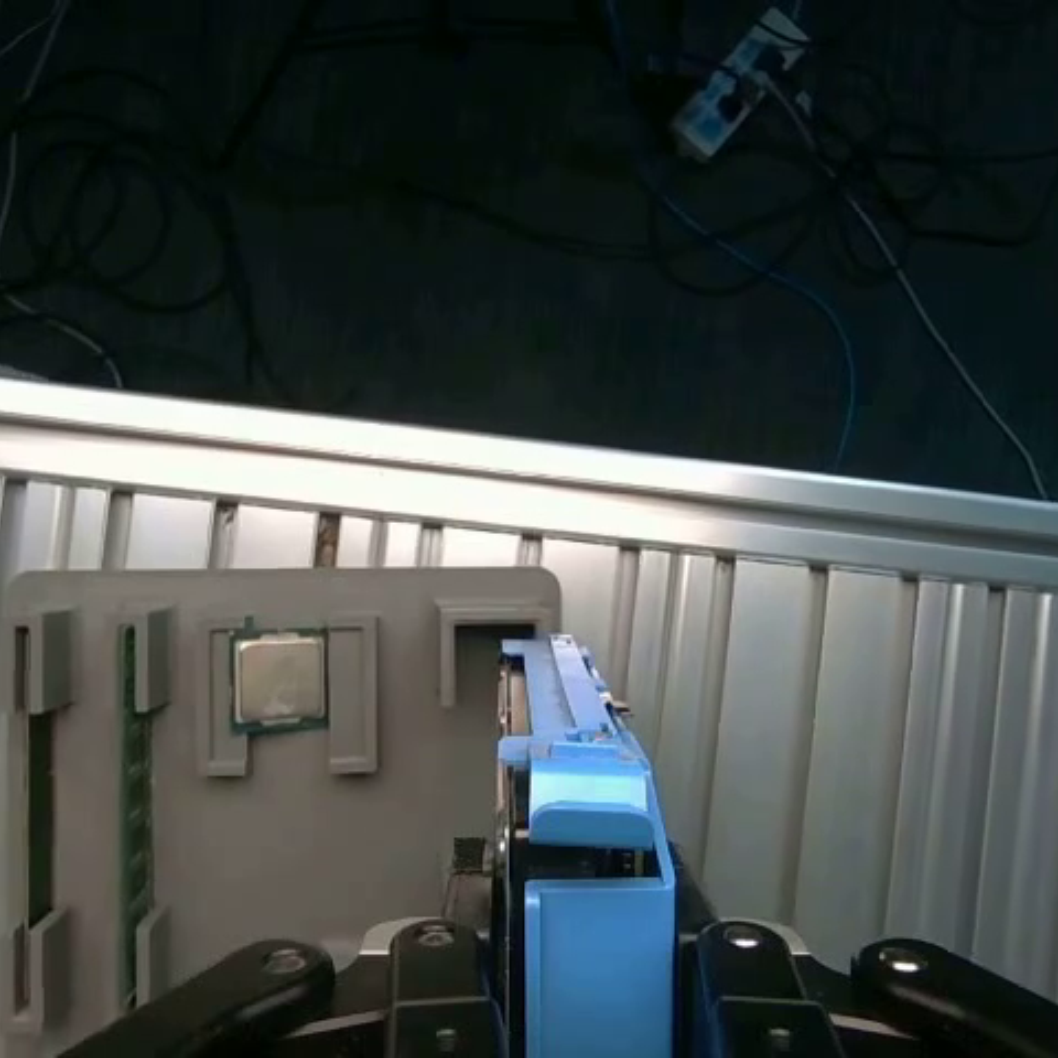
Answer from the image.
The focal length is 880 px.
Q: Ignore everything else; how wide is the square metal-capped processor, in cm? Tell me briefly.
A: A gripper closing on the square metal-capped processor needs an opening of about 3.2 centimeters.
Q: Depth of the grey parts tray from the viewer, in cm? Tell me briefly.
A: Along the camera's viewing axis, the grey parts tray is 32.6 centimeters out.
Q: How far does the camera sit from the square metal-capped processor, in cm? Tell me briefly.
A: The range from the camera to the square metal-capped processor is 32.2 centimeters.
